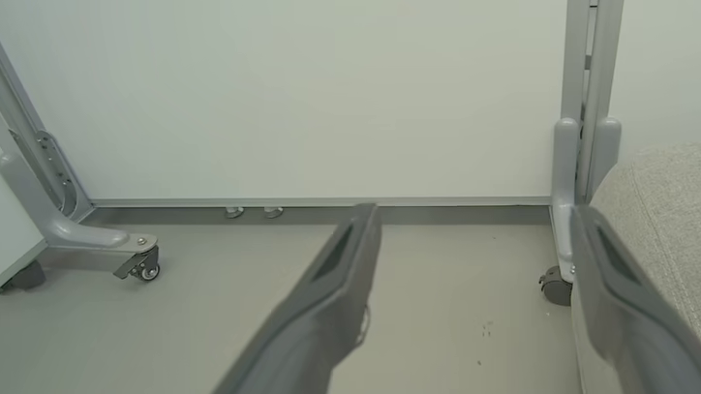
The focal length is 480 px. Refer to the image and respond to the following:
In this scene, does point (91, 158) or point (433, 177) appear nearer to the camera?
point (433, 177)

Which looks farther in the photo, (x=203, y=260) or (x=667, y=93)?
(x=203, y=260)

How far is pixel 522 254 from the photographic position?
811 millimetres

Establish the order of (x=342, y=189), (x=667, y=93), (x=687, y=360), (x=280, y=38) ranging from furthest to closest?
(x=342, y=189), (x=280, y=38), (x=667, y=93), (x=687, y=360)

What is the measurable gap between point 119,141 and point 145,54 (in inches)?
7.93

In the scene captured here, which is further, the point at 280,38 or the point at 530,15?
the point at 280,38

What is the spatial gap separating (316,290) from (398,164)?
77.6 centimetres

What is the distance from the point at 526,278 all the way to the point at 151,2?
0.746 metres

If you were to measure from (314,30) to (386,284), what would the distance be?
1.409ft

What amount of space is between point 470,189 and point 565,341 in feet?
1.029

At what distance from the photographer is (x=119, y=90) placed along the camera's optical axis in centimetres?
91.5

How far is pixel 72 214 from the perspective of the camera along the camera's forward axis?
41.94 inches

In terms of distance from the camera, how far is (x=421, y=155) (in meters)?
0.832

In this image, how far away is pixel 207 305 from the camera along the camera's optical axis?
87.9 cm

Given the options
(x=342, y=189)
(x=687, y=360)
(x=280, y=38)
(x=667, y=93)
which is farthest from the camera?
(x=342, y=189)

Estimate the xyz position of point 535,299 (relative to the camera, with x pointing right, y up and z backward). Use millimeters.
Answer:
(292, -166, -722)

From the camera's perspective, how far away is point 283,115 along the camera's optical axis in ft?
2.826

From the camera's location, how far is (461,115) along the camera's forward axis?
0.771 meters

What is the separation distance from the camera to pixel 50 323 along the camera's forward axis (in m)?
0.929

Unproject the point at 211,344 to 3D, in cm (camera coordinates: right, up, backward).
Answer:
(-21.0, -22.9, -80.6)

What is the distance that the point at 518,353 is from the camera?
65.2 cm

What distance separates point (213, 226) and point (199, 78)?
0.341m

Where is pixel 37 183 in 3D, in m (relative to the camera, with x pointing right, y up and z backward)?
(-0.537, 0.025, -0.945)
